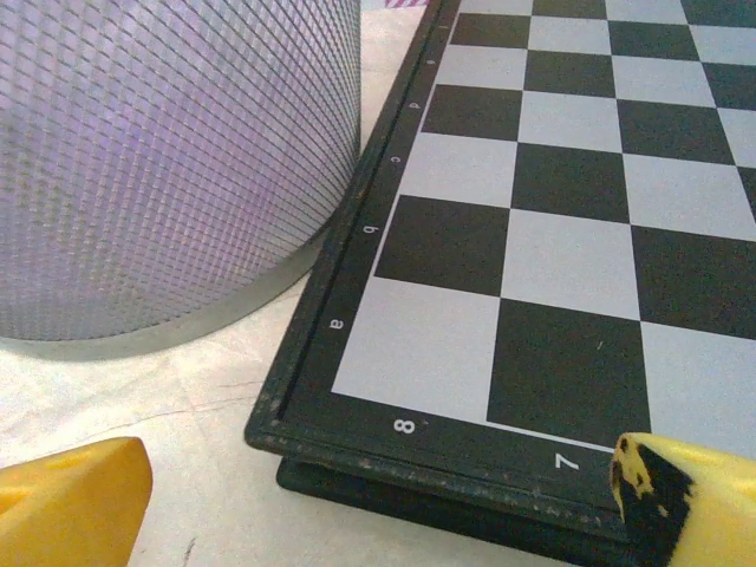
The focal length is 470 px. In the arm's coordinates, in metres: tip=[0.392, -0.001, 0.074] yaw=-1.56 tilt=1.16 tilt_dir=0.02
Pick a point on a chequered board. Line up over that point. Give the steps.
Chequered board: at (560, 289)
Spot straight below the gripper: (386, 529)
Error right in the picture ~ 0.055 m
Error up in the picture ~ 0.056 m
Picture right, in the arm's axes = (cos(yaw), sin(yaw)) = (cos(-1.56), sin(-1.56)) = (0.011, -1.000)
Picture up, in the arm's axes = (-sin(yaw), cos(yaw)) = (1.000, 0.011)
Move = error right * picture right + error up * picture up = 0.055 * (0.011, -1.000) + 0.056 * (1.000, 0.011) = (0.057, -0.054) m
Goal = tip + move = (0.392, -0.001) + (0.057, -0.054) = (0.449, -0.055) m
Length of the move = sqrt(0.057**2 + (-0.054)**2) = 0.079 m
Lined up before moving (within 0.02 m)? 0.079 >= 0.02, so no
